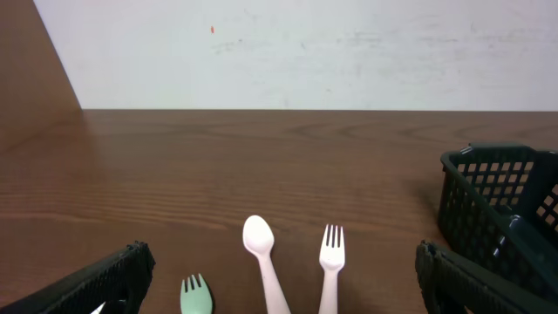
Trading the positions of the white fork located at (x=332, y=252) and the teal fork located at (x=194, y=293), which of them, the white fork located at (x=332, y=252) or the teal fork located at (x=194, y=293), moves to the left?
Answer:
the white fork
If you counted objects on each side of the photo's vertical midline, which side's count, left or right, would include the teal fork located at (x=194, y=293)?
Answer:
left
